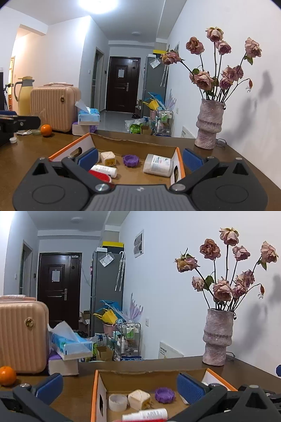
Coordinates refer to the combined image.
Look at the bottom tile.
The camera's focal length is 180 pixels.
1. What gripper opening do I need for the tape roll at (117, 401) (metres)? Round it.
It measures about 0.05 m.
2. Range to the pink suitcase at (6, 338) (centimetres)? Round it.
I'd say 47 cm.
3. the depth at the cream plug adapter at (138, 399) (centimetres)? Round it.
Close to 39 cm.
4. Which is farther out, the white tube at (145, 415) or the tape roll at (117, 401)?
The tape roll is the more distant one.
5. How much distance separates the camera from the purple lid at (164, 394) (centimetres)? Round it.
The camera is 44 cm from the purple lid at (164, 394).
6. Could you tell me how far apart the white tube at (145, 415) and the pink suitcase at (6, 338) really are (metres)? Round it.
0.45 m or so.
